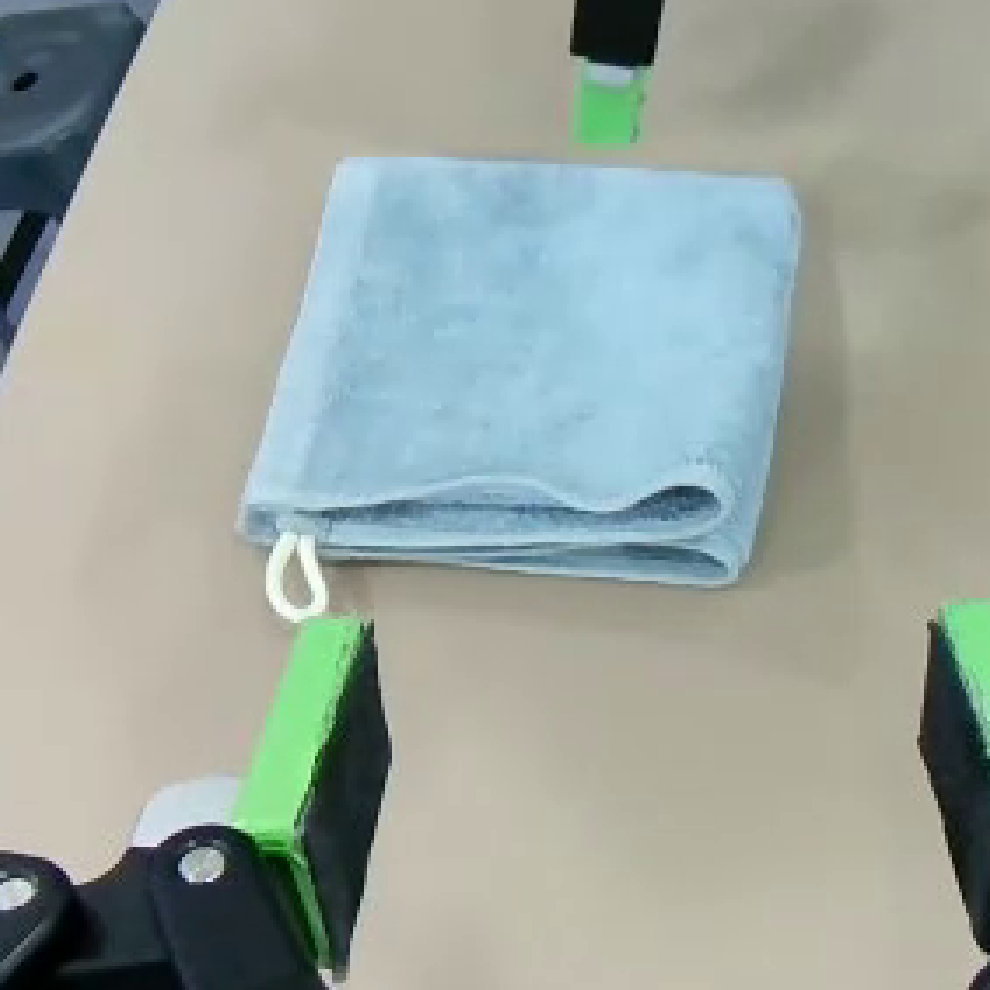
The true width of the blue towel at (536, 369) is 17.9 cm.
Judging by eye, the black stool at (33, 103) is 133.8 cm from the camera.
Judging by eye, the blue towel at (536, 369) is 45.3 cm from the camera.
